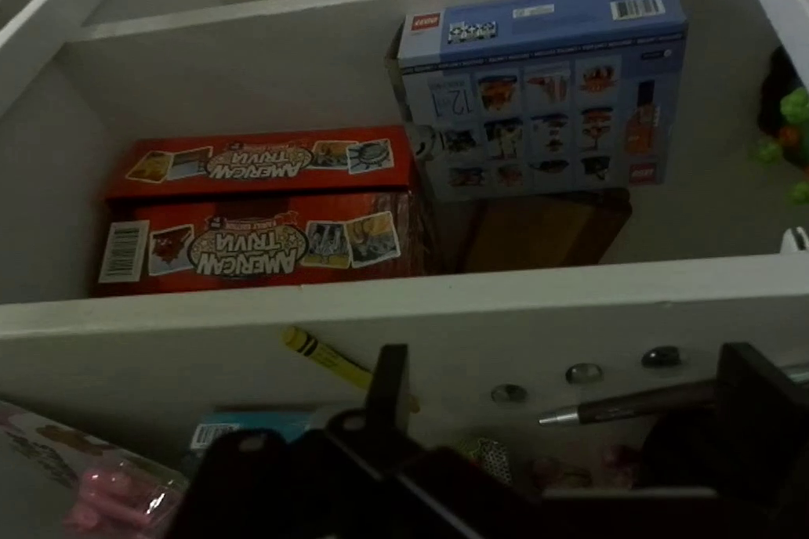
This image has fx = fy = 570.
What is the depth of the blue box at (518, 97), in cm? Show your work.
Real size ~ 19.0 cm
Endpoints: (407, 107), (678, 85)
Size in pixels = sqrt((678 - 407)**2 + (107 - 85)**2) = 272 px
Distance = focal length * real size / size in pixels = 570 * 19.0 / 272 = 39.8 cm
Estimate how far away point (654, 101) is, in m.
0.406
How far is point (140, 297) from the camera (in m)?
0.273
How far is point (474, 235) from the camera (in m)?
0.561
